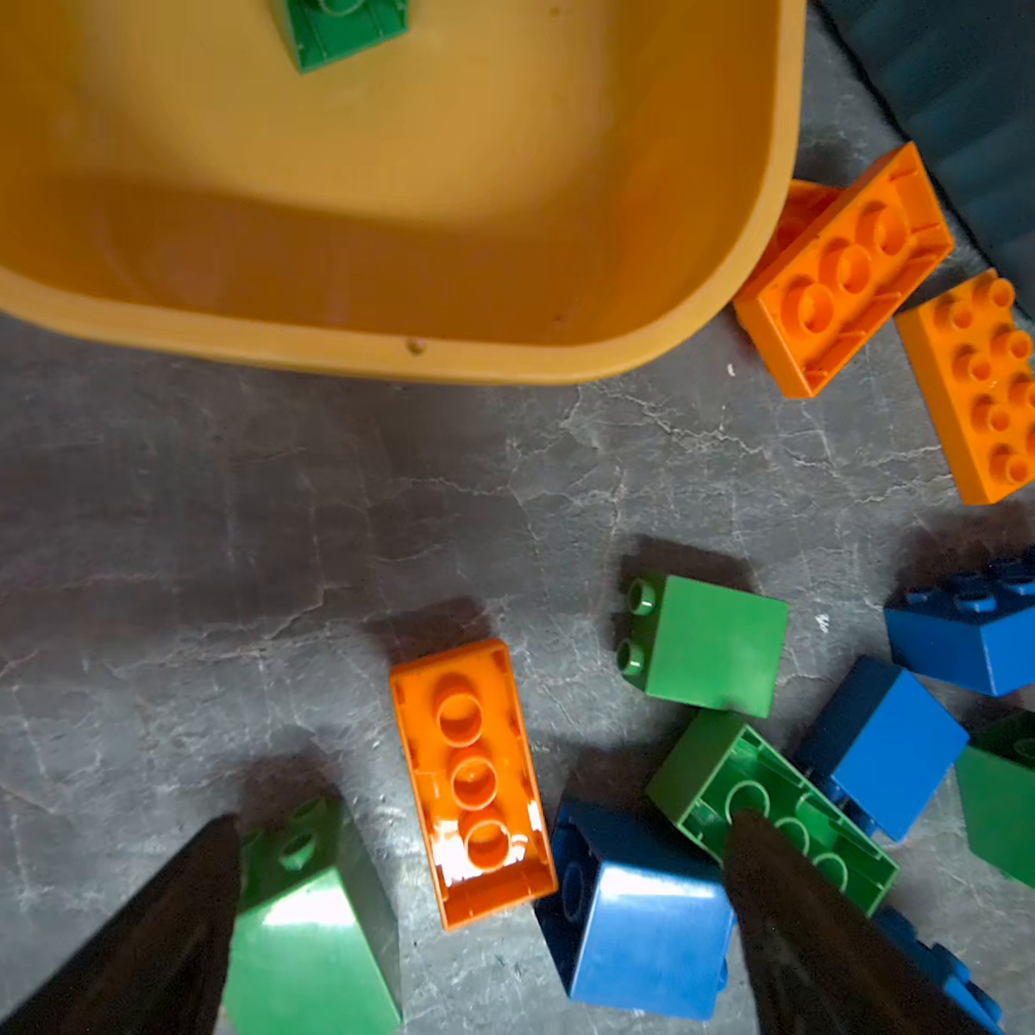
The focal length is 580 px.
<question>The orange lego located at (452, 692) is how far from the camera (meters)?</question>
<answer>Roughly 0.151 m.</answer>
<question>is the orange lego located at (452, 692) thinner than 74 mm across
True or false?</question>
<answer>true</answer>
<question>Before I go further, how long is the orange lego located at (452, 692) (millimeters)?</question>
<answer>Maybe 66 mm.</answer>
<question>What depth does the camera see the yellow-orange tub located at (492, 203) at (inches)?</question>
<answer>Somewhere near 6.4 in.</answer>
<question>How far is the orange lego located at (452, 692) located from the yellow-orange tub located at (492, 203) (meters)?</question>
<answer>~0.125 m</answer>
